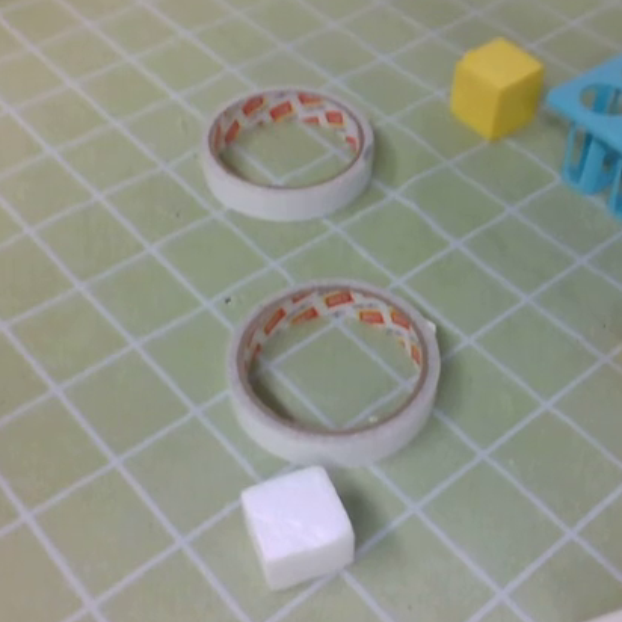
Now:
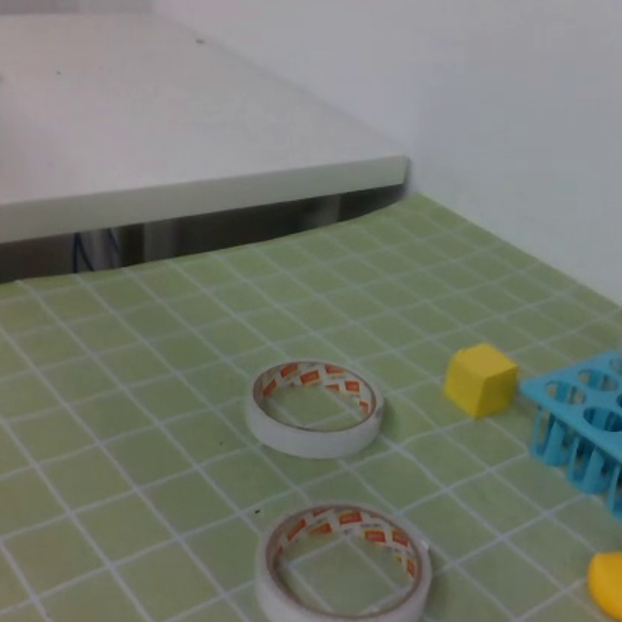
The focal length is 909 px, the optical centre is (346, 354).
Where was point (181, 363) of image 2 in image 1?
[121, 108]
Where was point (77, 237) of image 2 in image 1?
out of view
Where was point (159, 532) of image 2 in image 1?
[111, 339]
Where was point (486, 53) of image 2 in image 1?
out of view
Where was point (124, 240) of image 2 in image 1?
out of view
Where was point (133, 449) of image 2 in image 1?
[71, 233]
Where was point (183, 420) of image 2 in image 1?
[129, 187]
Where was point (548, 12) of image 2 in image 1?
out of view
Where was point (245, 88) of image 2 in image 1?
out of view
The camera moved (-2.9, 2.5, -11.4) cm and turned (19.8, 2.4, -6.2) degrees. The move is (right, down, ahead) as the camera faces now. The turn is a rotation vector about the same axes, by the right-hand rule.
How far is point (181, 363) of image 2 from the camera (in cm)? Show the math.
Same point in image 1: (121, 108)
Lens distortion: small
With the camera's turn undone = (121, 108) rotated by (-19.8, -2.4, 6.2) degrees = (99, 402)
Shift in x = 99 − 181 = -82 px
Pixels from centre = 99 − 346 = -247 px
Depth = (focal length × move right − pixels from centre × move ahead) ÷ shift = (909 × (-2.9) − (-247) × (-11.4)) ÷ (-82) = (-2636.1 − 2815.8) ÷ (-82) = -5451.9 ÷ (-82) = 66.5 cm
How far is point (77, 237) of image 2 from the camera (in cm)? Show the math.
Same point in image 1: out of view, so can't triangulate
Depth by eye ≈ 83.0 cm
